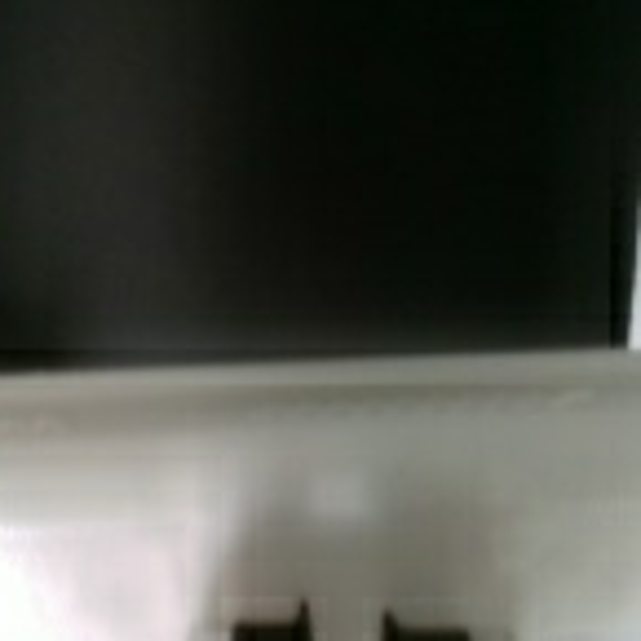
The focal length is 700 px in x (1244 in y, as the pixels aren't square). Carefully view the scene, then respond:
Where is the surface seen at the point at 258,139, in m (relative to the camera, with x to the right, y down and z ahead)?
(-0.012, -0.020, 0.136)

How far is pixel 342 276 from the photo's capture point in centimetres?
14.3

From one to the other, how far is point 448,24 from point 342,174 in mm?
26

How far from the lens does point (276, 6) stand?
0.131 metres

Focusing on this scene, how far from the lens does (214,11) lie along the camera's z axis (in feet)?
0.429

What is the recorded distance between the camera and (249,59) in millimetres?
133

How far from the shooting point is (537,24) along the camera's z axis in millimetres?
134

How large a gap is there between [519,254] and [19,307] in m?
0.102

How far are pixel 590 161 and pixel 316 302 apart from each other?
57 mm

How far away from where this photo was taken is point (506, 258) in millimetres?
144

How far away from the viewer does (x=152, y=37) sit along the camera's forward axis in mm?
131

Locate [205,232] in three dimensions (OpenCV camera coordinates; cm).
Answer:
(-2.3, -1.0, 13.9)

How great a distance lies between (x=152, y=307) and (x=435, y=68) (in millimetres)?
63

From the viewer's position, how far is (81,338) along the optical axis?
143 millimetres

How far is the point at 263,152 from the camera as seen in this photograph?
13.7cm

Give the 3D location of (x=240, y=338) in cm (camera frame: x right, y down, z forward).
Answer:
(-1.7, 0.2, 14.5)

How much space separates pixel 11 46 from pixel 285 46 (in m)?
0.052
